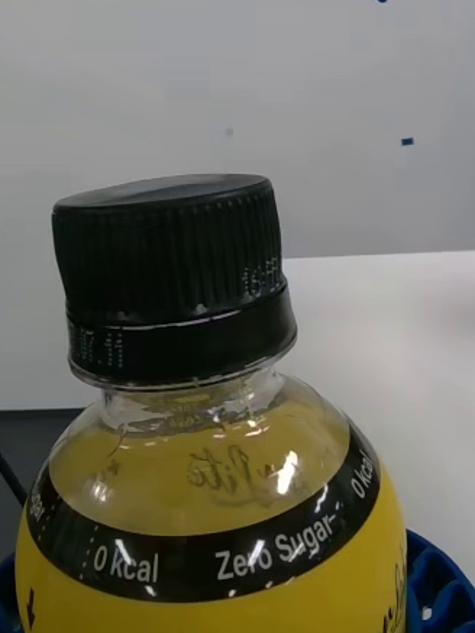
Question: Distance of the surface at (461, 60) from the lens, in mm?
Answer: 1510

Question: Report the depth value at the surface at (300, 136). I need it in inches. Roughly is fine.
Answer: 63

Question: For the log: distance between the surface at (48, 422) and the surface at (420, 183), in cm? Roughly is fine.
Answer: 139

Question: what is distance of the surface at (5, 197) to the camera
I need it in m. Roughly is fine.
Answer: 1.69

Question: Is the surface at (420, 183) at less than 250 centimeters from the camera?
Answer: Yes.

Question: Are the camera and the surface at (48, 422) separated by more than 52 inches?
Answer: Yes.

